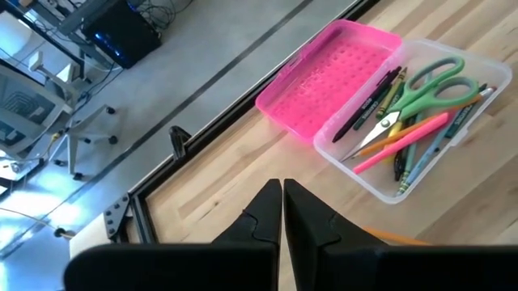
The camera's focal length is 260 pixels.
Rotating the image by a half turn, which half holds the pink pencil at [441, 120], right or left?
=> left
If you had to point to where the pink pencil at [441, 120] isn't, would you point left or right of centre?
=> left
